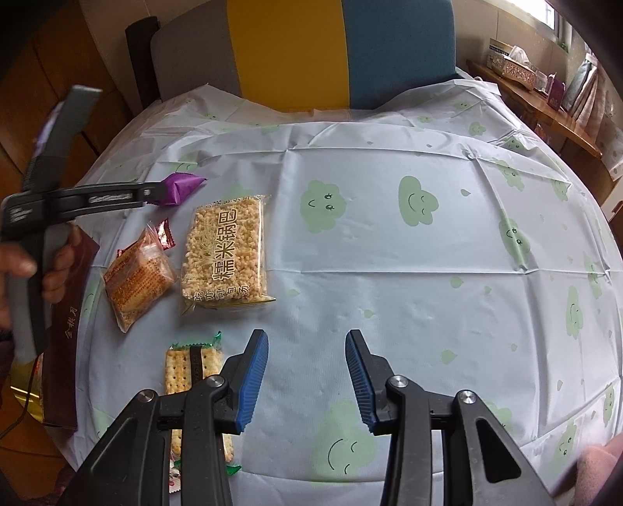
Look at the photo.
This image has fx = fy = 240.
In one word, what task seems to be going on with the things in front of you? Packing
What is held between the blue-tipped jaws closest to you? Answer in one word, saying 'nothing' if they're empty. Nothing
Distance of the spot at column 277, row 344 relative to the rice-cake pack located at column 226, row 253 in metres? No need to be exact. 0.08 m.
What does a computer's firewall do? Filters network traffic
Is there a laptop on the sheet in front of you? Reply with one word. No
